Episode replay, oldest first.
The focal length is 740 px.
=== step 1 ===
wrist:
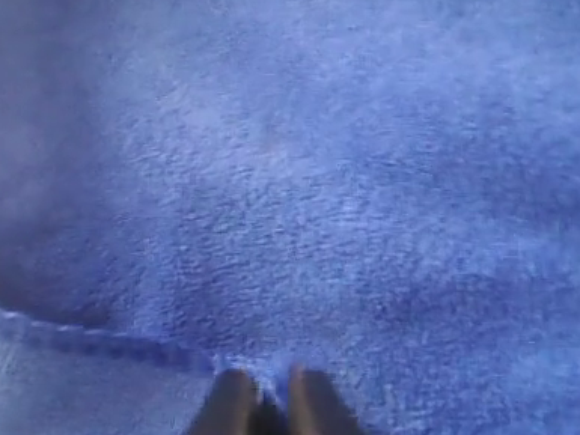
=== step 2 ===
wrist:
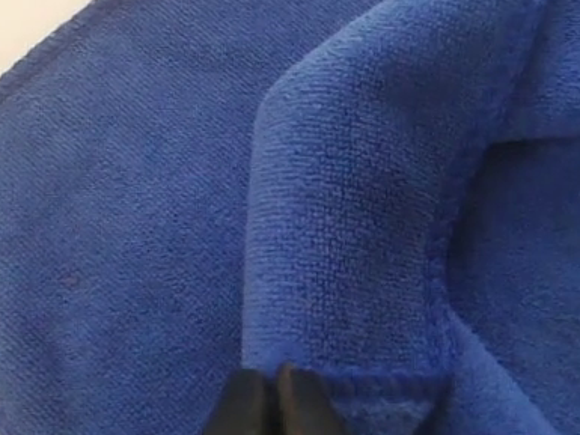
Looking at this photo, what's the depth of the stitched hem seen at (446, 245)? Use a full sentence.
The camera depth at the stitched hem seen at (446, 245) is 163 millimetres.
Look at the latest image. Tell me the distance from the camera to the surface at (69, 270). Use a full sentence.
The camera is separated from the surface at (69, 270) by 179 millimetres.
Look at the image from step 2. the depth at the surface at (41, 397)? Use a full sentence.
The surface at (41, 397) has a depth from the camera of 169 millimetres.
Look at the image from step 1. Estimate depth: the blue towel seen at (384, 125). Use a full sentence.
From the lens, the blue towel seen at (384, 125) is about 138 millimetres away.
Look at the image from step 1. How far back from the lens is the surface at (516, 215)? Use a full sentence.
The surface at (516, 215) appears at a camera distance of 128 millimetres.
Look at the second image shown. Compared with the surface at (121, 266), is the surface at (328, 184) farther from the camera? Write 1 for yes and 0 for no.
0
